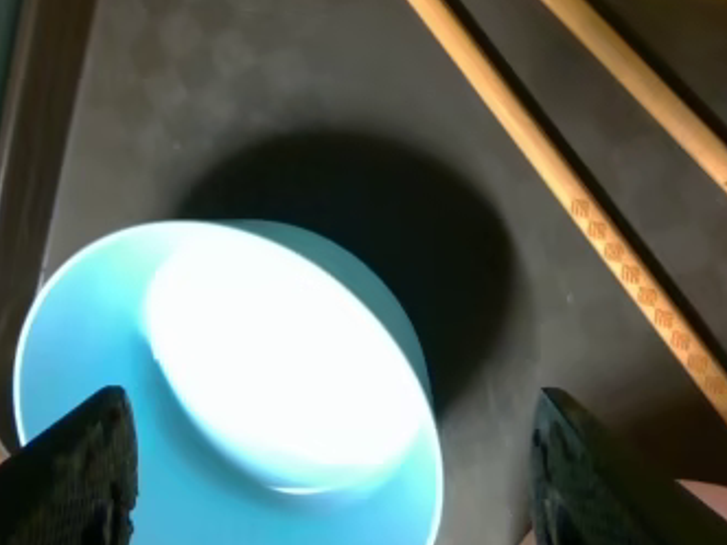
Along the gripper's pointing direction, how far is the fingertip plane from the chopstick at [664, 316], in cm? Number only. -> 8.1
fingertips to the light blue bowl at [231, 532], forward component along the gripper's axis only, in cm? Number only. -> 8.3
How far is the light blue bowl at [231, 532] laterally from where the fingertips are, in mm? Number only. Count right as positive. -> -29
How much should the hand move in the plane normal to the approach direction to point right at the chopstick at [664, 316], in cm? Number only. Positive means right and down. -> 8.7, 3.4
